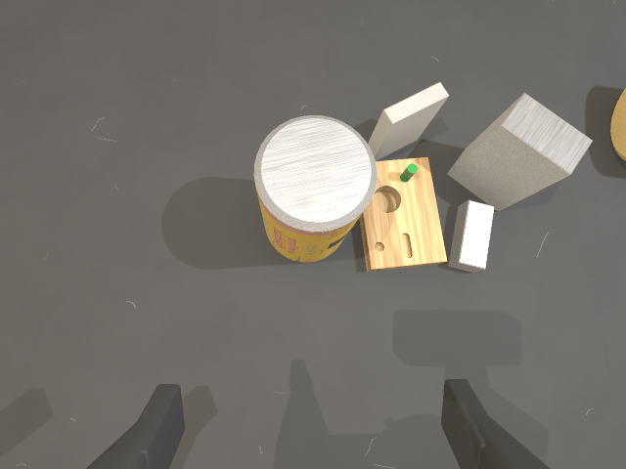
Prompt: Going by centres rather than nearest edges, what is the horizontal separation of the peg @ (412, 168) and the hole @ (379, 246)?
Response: Roughly 2.4in.

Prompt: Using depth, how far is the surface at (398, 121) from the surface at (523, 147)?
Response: Roughly 3.3in.

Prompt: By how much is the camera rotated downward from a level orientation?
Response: Roughly 77 deg.

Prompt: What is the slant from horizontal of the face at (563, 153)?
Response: Roughly 0 deg.

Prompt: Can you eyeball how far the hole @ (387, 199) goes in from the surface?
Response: Roughly 0.6in.

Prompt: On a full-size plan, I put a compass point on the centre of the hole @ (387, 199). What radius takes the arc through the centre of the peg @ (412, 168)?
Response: Roughly 0.9in.

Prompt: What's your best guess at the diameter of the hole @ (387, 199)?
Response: Roughly 0.9in.

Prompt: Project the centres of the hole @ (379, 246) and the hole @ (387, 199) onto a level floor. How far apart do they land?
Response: Roughly 1.6in.

